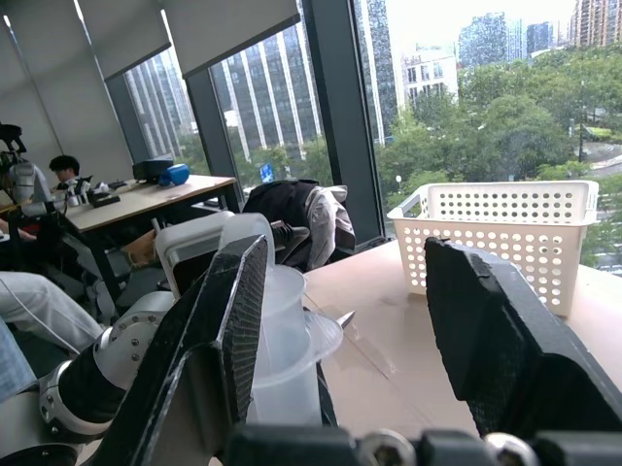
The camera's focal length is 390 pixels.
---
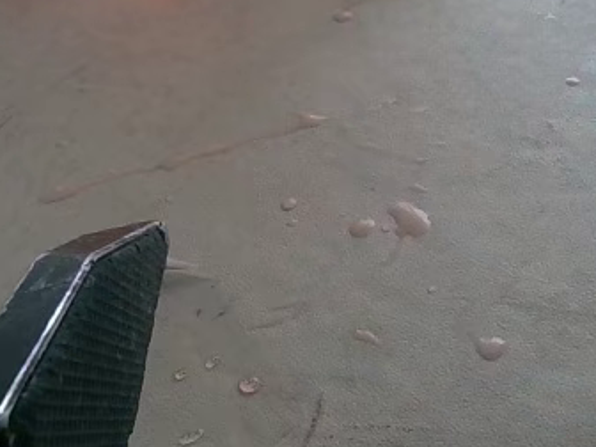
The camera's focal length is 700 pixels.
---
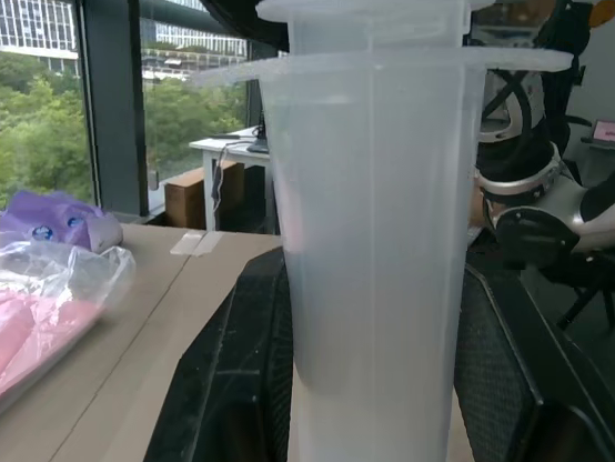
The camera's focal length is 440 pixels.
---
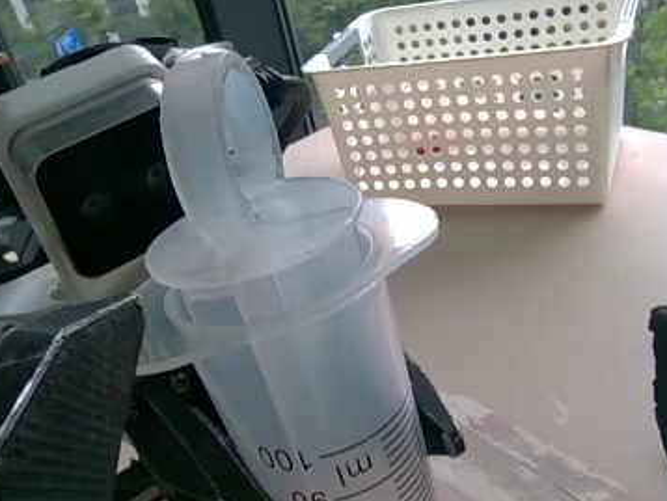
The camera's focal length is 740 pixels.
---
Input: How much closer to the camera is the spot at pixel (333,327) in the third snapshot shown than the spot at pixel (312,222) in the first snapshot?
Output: 96.9 cm.
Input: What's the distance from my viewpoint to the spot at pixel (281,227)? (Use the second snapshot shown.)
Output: About 14.8 cm.
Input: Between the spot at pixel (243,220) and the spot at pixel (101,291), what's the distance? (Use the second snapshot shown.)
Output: About 7.2 cm.
